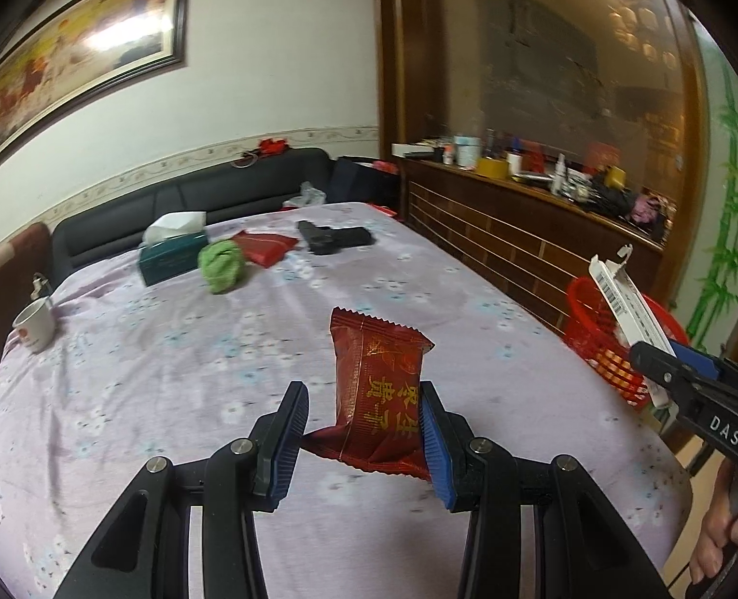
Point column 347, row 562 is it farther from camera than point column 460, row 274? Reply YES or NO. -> NO
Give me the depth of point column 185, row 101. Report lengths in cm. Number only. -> 116.1
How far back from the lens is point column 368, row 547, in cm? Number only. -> 13.4
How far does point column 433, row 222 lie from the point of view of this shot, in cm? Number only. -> 113.8
